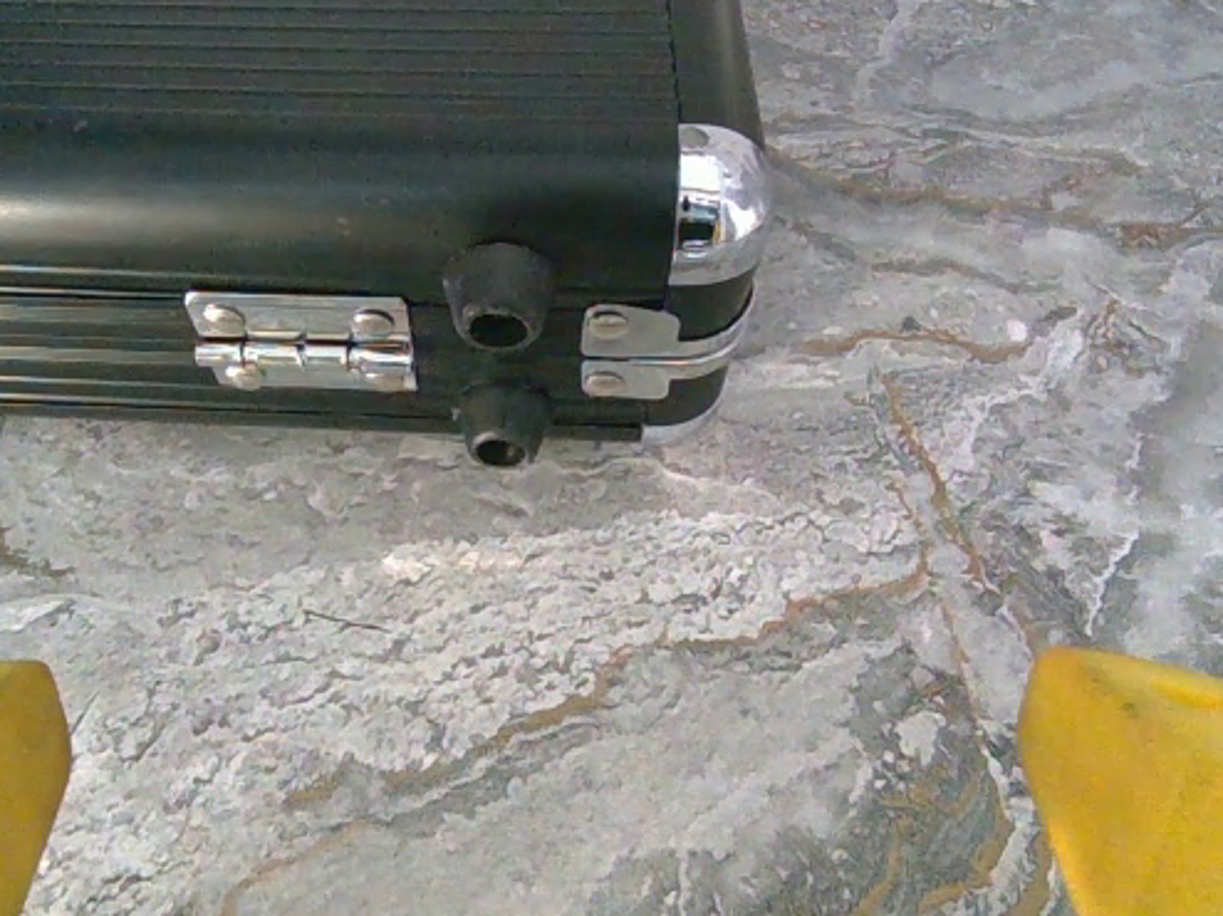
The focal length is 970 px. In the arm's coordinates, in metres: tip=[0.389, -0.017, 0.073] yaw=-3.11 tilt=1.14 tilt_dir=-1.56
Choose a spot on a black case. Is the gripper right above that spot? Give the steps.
Black case: pixel (280, 82)
Spot straight below the gripper: (539, 837)
Error right in the image ~ -0.036 m
Error up in the image ~ 0.081 m
Image right, in the arm's axes = (cos(yaw), sin(yaw)) = (cos(-3.11), sin(-3.11)) = (-1.000, -0.032)
Image up, in the arm's axes = (-sin(yaw), cos(yaw)) = (0.032, -1.000)
Move = error right * image right + error up * image up = -0.036 * (-1.000, -0.032) + 0.081 * (0.032, -1.000) = (0.039, -0.080) m
New position = tip + move = (0.389, -0.017) + (0.039, -0.080) = (0.428, -0.097) m
Length of the move = sqrt(0.039**2 + (-0.080)**2) = 0.089 m
Lined up (within 0.02 m)? 0.089 >= 0.02, so no
